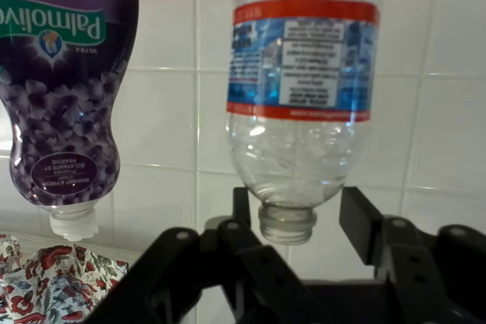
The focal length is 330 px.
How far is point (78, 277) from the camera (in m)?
0.395
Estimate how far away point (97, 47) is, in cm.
20.4
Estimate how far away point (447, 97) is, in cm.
29.6
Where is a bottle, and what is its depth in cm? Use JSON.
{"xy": [304, 39], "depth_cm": 11.1}
